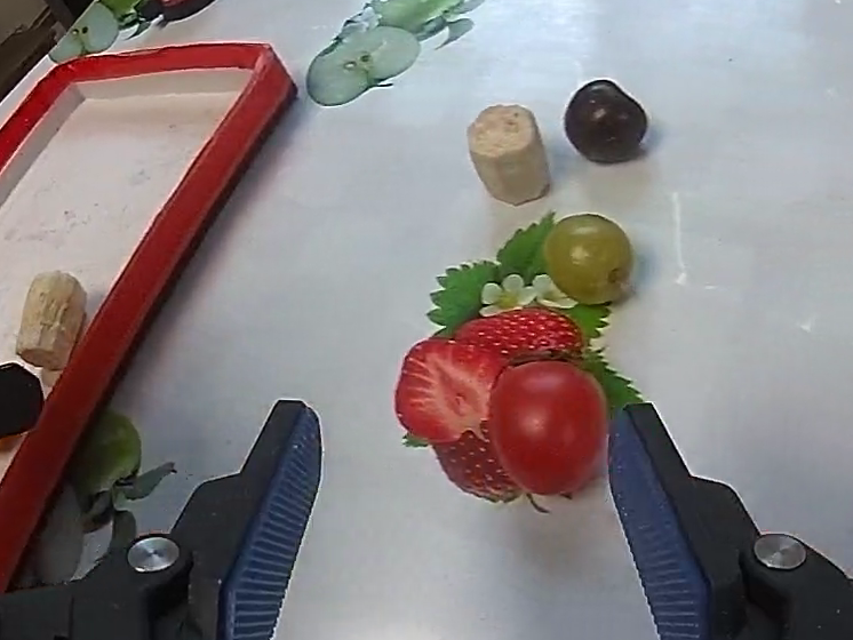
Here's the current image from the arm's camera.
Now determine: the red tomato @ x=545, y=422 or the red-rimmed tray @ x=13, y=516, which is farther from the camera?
The red-rimmed tray

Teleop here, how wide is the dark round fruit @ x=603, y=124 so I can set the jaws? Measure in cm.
3 cm

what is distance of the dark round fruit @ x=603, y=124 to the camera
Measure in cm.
23 cm

